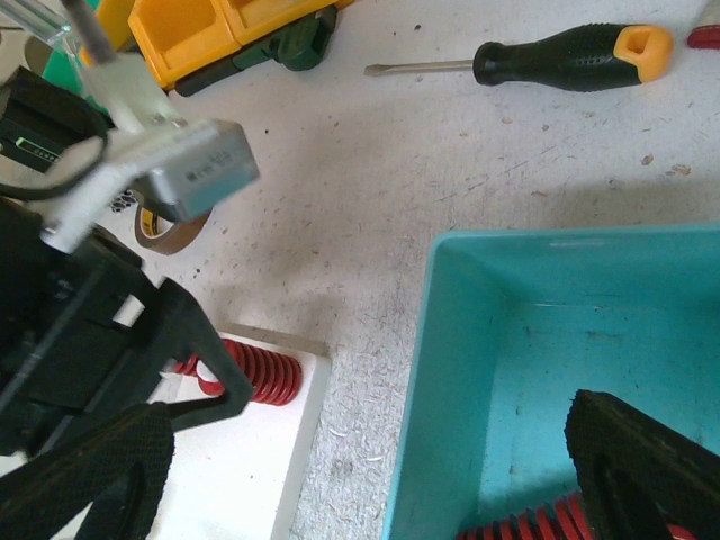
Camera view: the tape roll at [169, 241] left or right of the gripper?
Should be left.
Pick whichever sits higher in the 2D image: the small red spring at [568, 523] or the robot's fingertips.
In the 2D image, the robot's fingertips appear higher than the small red spring at [568, 523].
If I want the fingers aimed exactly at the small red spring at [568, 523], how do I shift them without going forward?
You'd go 7.3 cm right and 7.7 cm down.
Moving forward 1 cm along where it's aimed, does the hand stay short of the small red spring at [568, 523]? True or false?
True.
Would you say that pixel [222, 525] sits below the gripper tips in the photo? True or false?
True.
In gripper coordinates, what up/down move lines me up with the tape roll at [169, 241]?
It's 8.1 cm down.
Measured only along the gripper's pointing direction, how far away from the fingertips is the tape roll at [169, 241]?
That'd be 28.3 cm.
